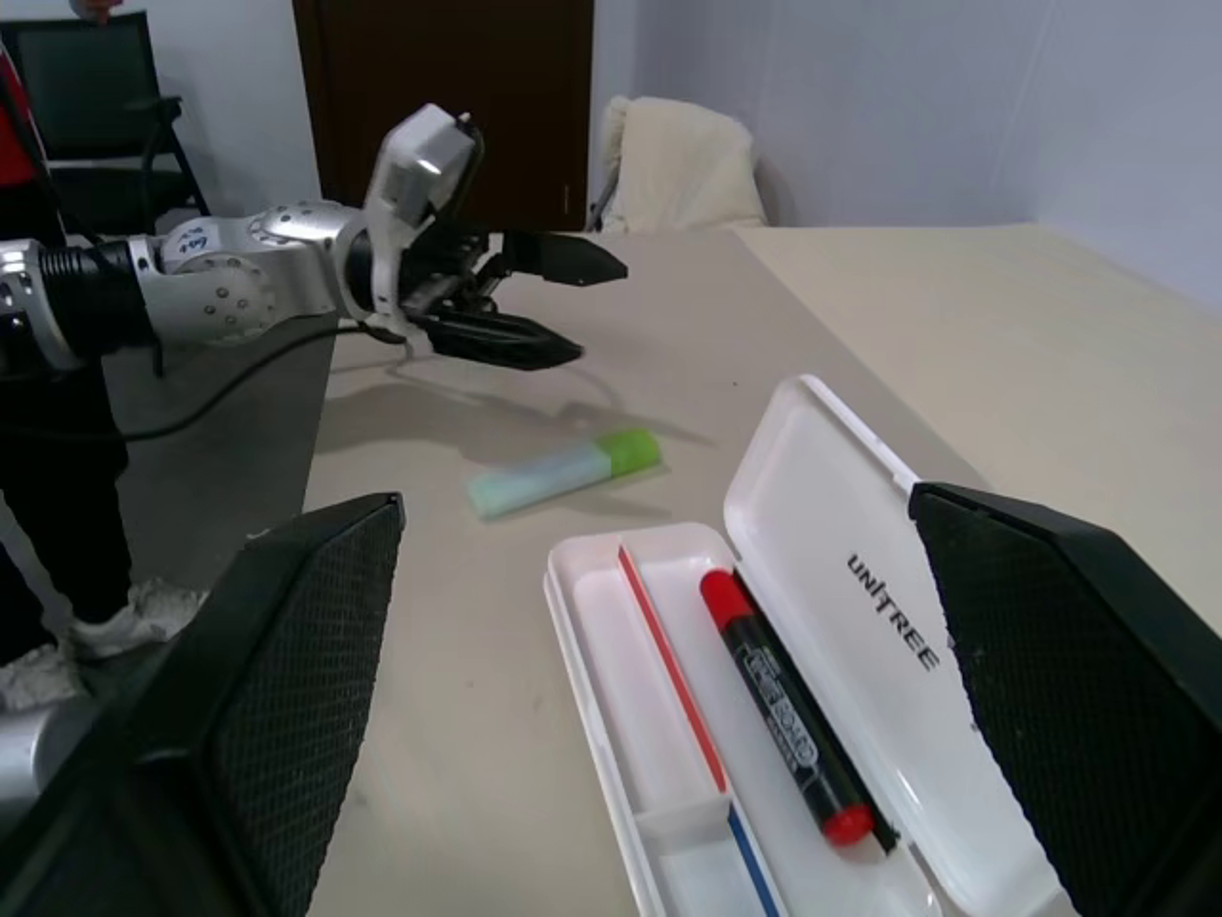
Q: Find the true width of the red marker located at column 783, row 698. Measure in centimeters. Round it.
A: 2 cm
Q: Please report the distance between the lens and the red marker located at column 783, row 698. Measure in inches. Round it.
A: 12 in
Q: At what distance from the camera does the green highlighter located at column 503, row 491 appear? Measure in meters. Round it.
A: 0.41 m
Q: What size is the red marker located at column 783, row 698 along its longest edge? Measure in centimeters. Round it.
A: 12 cm
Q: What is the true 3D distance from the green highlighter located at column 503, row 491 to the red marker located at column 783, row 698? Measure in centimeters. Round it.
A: 18 cm
